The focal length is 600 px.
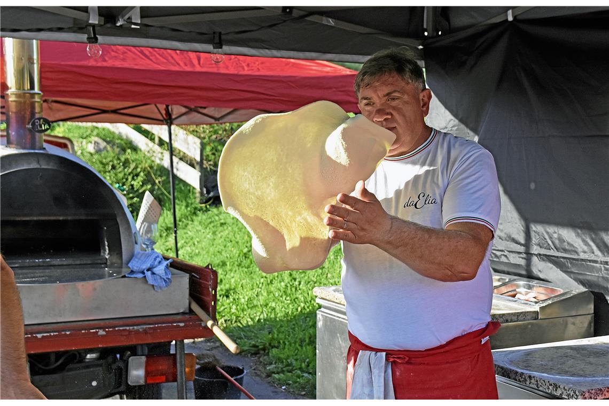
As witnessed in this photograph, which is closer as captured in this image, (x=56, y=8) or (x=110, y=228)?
(x=56, y=8)

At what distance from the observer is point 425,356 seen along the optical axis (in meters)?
1.80

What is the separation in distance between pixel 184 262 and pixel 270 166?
170 centimetres

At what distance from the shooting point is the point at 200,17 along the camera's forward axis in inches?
114

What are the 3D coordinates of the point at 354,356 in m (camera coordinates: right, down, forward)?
(0.17, 0.50, 1.98)

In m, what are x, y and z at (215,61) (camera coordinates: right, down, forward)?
(-0.48, -0.76, 3.23)

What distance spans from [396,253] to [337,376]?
76.4 inches

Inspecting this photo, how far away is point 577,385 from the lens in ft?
6.05

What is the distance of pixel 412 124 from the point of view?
1865 mm

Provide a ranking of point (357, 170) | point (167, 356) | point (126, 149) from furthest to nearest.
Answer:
point (126, 149)
point (167, 356)
point (357, 170)

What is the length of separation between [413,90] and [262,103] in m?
3.42

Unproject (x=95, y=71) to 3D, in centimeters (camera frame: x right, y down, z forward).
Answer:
(-156, -98, 449)

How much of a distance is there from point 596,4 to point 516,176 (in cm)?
115

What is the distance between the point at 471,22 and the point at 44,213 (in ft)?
8.92

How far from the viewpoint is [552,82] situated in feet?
10.2

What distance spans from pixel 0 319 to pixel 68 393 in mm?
1880

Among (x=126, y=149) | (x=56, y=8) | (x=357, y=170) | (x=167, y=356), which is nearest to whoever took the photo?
(x=357, y=170)

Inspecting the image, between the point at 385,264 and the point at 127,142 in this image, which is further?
the point at 127,142

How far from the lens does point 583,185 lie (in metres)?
3.01

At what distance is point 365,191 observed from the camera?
144 cm

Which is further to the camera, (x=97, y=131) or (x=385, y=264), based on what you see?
(x=97, y=131)

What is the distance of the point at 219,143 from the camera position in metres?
12.7

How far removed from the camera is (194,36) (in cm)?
314
